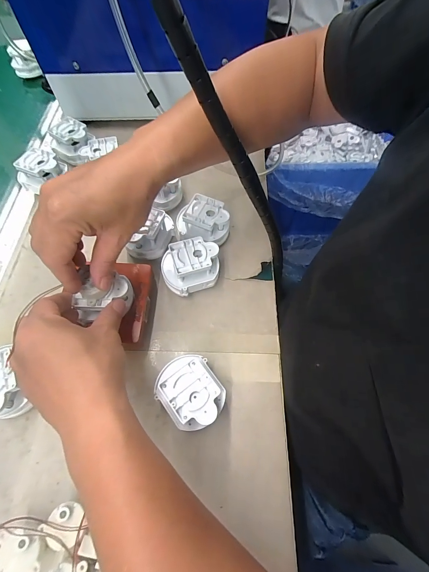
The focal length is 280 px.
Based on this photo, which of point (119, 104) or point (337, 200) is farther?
point (337, 200)

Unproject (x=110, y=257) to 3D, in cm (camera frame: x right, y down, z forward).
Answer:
(-9.5, -2.6, 25.6)

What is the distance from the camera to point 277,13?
828 millimetres

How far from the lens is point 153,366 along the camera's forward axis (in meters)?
0.31

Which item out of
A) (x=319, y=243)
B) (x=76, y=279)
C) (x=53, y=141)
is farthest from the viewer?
(x=319, y=243)

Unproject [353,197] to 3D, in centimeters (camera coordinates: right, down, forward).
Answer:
(38.7, -24.7, 77.2)

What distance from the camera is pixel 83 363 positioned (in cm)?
19.7

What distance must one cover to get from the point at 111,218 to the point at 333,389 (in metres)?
0.25

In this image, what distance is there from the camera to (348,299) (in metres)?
0.26

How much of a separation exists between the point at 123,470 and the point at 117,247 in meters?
0.17

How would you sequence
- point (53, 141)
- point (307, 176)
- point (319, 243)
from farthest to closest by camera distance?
point (319, 243)
point (307, 176)
point (53, 141)

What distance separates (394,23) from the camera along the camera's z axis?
22.0 cm

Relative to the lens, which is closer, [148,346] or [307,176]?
[148,346]

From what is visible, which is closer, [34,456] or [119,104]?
[34,456]

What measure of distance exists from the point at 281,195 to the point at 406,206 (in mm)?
570

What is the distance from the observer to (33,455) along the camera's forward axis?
277mm

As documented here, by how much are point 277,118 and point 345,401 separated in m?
0.29

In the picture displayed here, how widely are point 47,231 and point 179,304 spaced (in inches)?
6.84

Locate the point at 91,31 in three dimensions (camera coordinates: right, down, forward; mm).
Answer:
(-209, -432, 471)

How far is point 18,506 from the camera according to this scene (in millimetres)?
256

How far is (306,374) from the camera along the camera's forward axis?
0.962 ft

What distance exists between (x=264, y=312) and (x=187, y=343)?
0.335ft

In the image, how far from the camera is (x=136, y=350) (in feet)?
1.06
